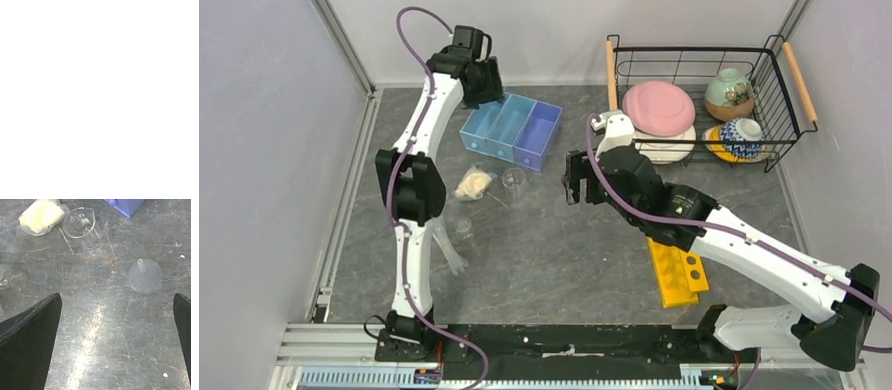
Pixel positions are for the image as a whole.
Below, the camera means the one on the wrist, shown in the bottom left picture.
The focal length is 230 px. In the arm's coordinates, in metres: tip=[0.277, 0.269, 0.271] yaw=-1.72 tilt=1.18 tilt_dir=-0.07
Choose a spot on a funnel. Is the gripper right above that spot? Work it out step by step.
Funnel: pixel (145, 276)
Going straight down, the gripper lands at: (146, 322)
Offset right in the image ~ 0.002 m
Offset up in the image ~ 0.082 m
Image right, in the arm's axes = (cos(yaw), sin(yaw)) = (cos(-1.72), sin(-1.72)) = (-0.149, -0.989)
Image up, in the arm's axes = (-sin(yaw), cos(yaw)) = (0.989, -0.149)
Move = offset right * image right + offset up * image up = 0.002 * (-0.149, -0.989) + 0.082 * (0.989, -0.149) = (0.081, -0.014) m
Target = tip + move = (0.277, 0.269) + (0.081, -0.014) = (0.358, 0.255) m
Distance to move = sqrt(0.081**2 + (-0.014)**2) = 0.082 m
Lined up (within 0.02 m)? 0.082 >= 0.02, so no
